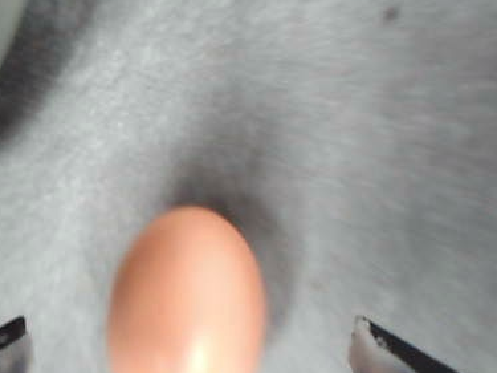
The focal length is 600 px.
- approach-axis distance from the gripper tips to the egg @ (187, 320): 0.7in.
